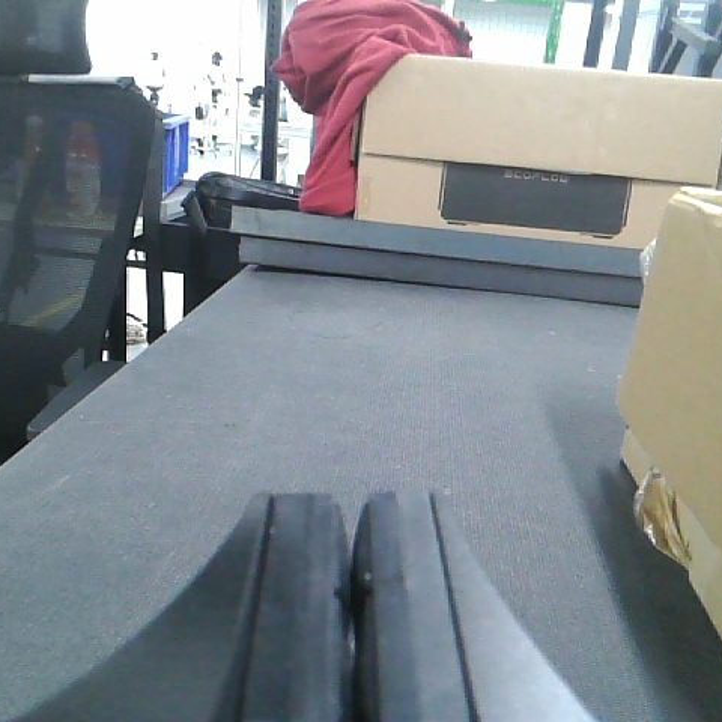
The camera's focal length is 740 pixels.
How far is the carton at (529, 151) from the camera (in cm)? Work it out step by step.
Physical span ≈ 46.2 cm
Endpoints: (360, 137), (721, 167)
Span in pixels = √((721 - 360)² + (167 - 137)²) = 362 px
Depth = focal length · physical span / span in pixels = 740 · 46.2 / 362 = 94.4 cm
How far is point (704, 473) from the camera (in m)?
0.37
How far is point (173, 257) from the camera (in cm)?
145.3
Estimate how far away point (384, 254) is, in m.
1.00
